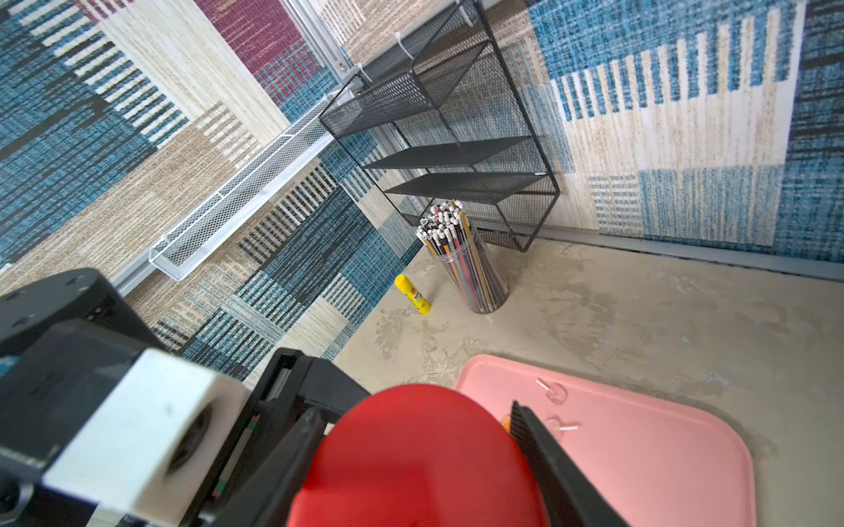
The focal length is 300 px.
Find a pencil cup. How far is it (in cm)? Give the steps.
Pixel: (467, 262)
Edges: (456, 286), (491, 262)
Size in pixels = √((491 − 456)² + (286 − 262)²) = 42 px
Actual size ≈ 6.8 cm
Depth = focal length × actual size / size in pixels = 300 × 6.8 / 42 = 48.6 cm
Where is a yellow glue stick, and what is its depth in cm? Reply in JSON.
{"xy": [402, 282], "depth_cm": 57.6}
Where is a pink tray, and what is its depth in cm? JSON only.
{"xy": [660, 456], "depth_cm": 29.2}
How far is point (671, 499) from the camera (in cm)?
27.2
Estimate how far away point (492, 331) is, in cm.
50.0
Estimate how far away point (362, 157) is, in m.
0.727
